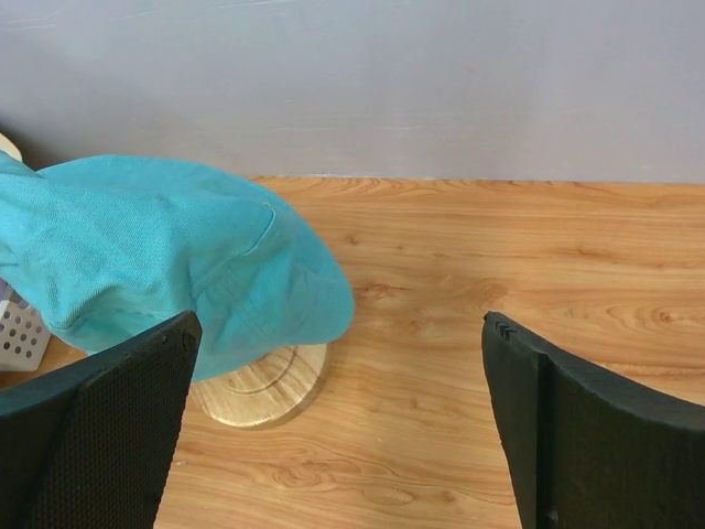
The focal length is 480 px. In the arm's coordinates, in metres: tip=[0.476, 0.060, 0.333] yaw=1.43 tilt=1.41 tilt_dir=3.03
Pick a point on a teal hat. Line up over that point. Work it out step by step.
Teal hat: at (140, 254)
Where the gripper would land: (428, 467)
Error right in the image ≈ -0.107 m
Error up in the image ≈ 0.059 m
Image right, in the arm's axes = (cos(yaw), sin(yaw)) = (cos(1.43), sin(1.43)) = (0.140, 0.990)
Image up, in the arm's axes = (-sin(yaw), cos(yaw)) = (-0.990, 0.140)
Move = error right × image right + error up × image up = -0.107 × (0.140, 0.990) + 0.059 × (-0.990, 0.140) = (-0.073, -0.098) m
New position = tip + move = (0.476, 0.060) + (-0.073, -0.098) = (0.403, -0.038) m
Length of the move = √((-0.073)² + (-0.098)²) = 0.122 m
Lined up already (within 0.02 m)? 0.122 ≥ 0.02, so no
